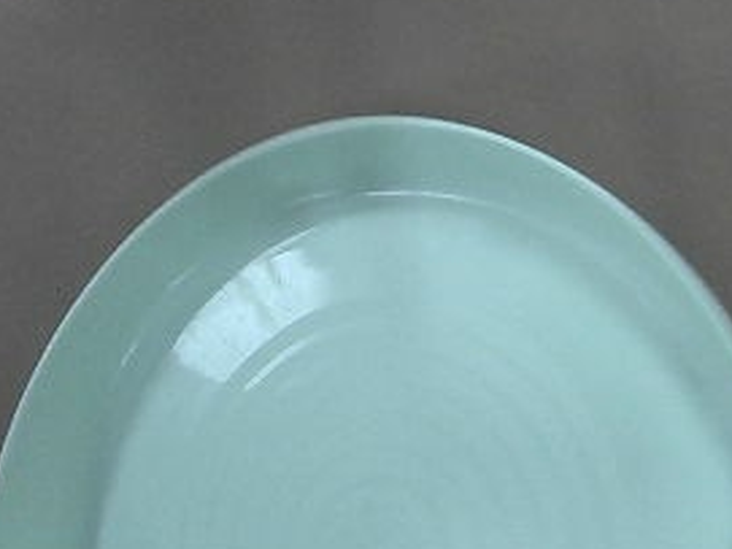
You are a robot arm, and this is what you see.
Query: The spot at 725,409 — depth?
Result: Depth: 10.1 inches.
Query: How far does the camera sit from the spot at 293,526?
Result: Approximately 11.4 inches.
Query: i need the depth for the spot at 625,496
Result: Estimated at 10.4 inches.
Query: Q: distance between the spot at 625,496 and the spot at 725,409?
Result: About 1.1 inches, straight-line.
